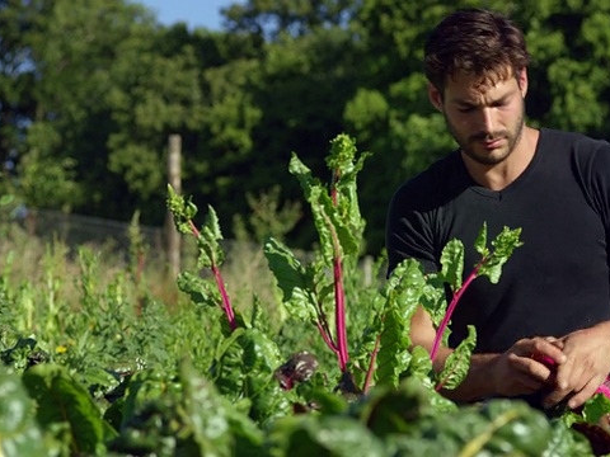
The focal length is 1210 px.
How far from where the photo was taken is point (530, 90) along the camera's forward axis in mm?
32145

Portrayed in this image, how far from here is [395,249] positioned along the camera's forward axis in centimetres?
301

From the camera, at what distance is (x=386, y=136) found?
119ft

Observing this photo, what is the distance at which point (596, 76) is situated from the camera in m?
31.1

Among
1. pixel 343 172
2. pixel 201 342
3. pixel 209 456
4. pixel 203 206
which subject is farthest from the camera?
pixel 203 206

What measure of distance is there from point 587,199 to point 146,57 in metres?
47.6

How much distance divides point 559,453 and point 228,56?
50562 millimetres

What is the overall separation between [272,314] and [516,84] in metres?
3.81

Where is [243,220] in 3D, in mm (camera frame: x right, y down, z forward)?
(-2197, -295, 43031)

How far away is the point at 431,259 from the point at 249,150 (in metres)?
41.2

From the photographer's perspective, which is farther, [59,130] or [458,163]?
[59,130]

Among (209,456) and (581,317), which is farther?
(581,317)

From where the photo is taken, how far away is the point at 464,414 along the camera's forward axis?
96 cm

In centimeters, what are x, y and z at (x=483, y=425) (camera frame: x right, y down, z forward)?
(14, 16, 94)

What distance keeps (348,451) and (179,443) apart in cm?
22

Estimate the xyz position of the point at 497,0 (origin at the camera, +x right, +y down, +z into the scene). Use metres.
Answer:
(5.06, -5.99, 31.63)

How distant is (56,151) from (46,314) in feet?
155

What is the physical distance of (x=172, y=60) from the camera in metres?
49.3

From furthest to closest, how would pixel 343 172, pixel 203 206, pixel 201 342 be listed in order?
pixel 203 206, pixel 201 342, pixel 343 172

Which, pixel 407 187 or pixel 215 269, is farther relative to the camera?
pixel 407 187

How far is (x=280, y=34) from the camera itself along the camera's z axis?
5214 cm

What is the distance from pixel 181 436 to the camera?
1014 mm

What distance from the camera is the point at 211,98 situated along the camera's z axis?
48.0m
